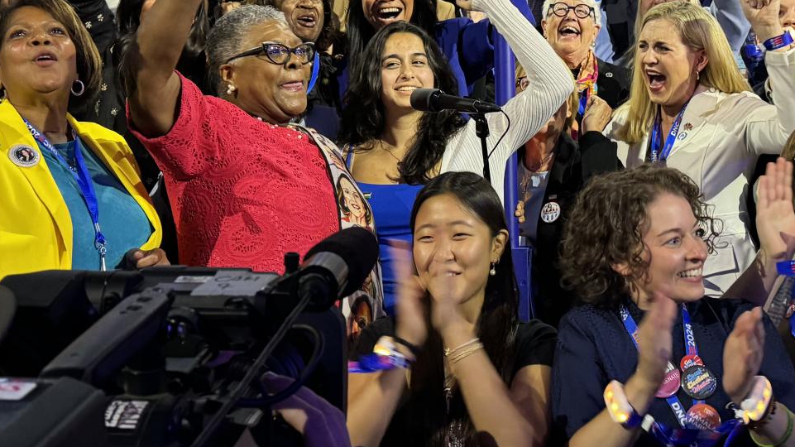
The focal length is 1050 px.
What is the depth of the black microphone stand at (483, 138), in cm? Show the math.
Edges: (476, 113), (490, 182)
True span across the line of sight ≈ 17.3 cm
Span in pixels = √((490 − 476)² + (182 − 113)²) = 70 px
Depth = focal length × true span / span in pixels = 1050 × 17.3 / 70 = 259.5 cm
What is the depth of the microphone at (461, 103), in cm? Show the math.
Edges: (410, 103), (500, 107)
True span across the line of sight ≈ 22.2 cm
Span in pixels = √((500 − 410)² + (107 − 103)²) = 90 px
Depth = focal length × true span / span in pixels = 1050 × 22.2 / 90 = 259.0 cm
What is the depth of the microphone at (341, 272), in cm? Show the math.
Edges: (299, 289), (378, 248)
True span across the line of sight ≈ 10.0 cm
Span in pixels = √((378 − 299)² + (289 − 248)²) = 89 px
Depth = focal length × true span / span in pixels = 1050 × 10.0 / 89 = 118.0 cm
